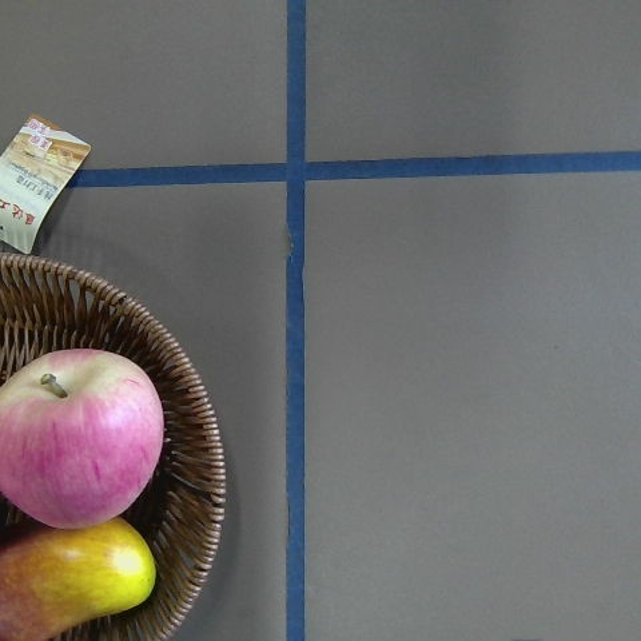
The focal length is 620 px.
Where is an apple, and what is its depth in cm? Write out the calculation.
Pixel: (74, 423)
Edges: (10, 500), (142, 369)
Span in pixels = sqrt((142 - 10)^2 + (500 - 369)^2) = 186 px
True span ≈ 8.1 cm
Depth = focal length * true span / span in pixels = 620 * 8.1 / 186 = 27.0 cm
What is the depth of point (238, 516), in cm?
34.3
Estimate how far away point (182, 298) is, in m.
0.347
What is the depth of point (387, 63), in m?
0.332
